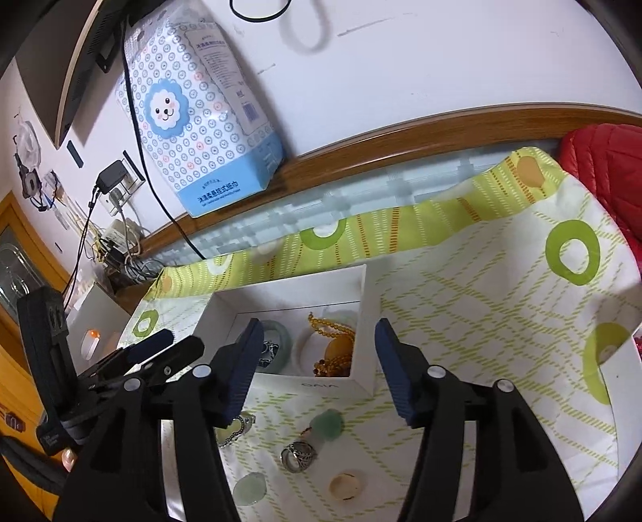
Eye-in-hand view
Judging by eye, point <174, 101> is 19.8 cm from the camera.
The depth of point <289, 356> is 21.4 cm.
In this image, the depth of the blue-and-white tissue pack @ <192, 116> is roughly 21.4 cm.
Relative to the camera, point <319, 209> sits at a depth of 37.3 cm.
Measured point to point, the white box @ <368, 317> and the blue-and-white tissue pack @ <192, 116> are 27.3 cm apart.
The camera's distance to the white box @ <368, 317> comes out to 17.6 cm.
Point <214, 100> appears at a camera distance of 20.0 cm.
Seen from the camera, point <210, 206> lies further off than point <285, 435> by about 15.2 cm.
